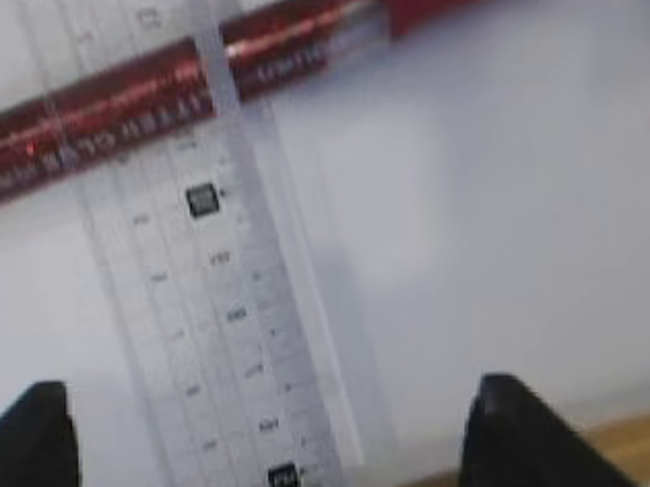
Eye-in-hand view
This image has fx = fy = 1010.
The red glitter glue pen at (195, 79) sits 165 mm from the camera.
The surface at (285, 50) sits 168 mm from the camera.
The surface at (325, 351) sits 191 mm from the camera.
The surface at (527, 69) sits 190 mm from the camera.
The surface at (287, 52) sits 168 mm from the camera.
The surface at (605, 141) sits 195 mm from the camera.
